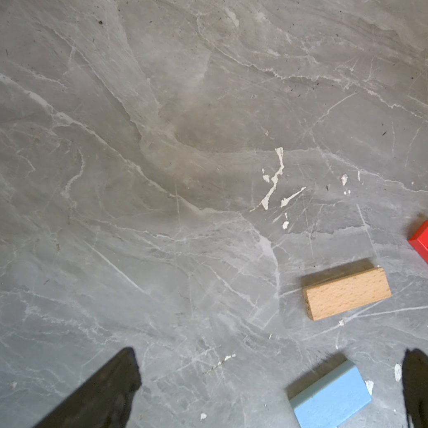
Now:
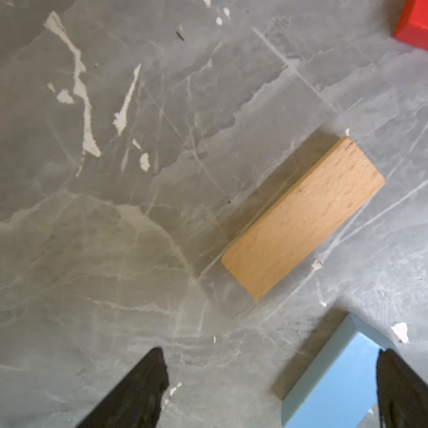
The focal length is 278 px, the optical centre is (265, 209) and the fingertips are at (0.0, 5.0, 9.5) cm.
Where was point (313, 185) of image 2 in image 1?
[361, 279]
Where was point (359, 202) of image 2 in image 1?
[377, 298]
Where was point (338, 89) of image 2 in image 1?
[380, 247]
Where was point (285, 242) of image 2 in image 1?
[339, 298]
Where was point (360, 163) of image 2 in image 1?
[383, 281]
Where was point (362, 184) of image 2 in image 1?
[382, 291]
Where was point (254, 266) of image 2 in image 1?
[320, 301]
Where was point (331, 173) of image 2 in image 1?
[370, 278]
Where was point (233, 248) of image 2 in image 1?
[312, 287]
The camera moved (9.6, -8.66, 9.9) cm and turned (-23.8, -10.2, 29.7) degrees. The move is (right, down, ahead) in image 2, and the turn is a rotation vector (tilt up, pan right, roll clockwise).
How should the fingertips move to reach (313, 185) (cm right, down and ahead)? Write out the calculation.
Match in image 1: (361, 279)
Lens distortion: small
With the camera's turn undone = (361, 279) rotated by (23.8, 10.2, -29.7) degrees = (416, 90)
Disparity in x = 416 − 313 = 103 px
Pixels from centre = 416 − 265 = 151 px
Depth = (focal length × move right − pixels from centre × move ahead) / disparity = (278 × 9.6 − 151 × 9.9) / 103 = (2668.8 − 1494.9) / 103 = 1173.9 / 103 = 11.4 cm
Right of the camera = (x − centre x) × depth / focal length = (313 − 265) × 11.4 / 278 = 2.0 cm
Down from the camera = (y − centre y) × depth / focal length = (185 − 209) × 11.4 / 278 = -1.0 cm
Offset = (right, down, depth) − fingertips = (2.0, -1.0, 11.4) − (0.0, 5.0, 9.5) = (2.0, -6.0, 1.9) cm
If I closed now, would that point be between the fingertips? no
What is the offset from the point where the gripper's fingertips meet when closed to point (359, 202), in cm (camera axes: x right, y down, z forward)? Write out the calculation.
Match in image 1: (377, 298)
Lens distortion: small, but non-square pixels can throw off triangulation
Depth ≈ 11.6 cm
Right of the camera = (x − centre x) × depth / focal length = (359 − 265) × 11.6 / 278 = 3.9 cm
Down from the camera = (y − centre y) × depth / focal length = (202 − 209) × 11.6 / 278 = -0.3 cm
Offset = (right, down, depth) − fingertips = (3.9, -0.3, 11.6) − (0.0, 5.0, 9.5) = (3.9, -5.3, 2.1) cm
If I closed now, would that point be between the fingertips? no
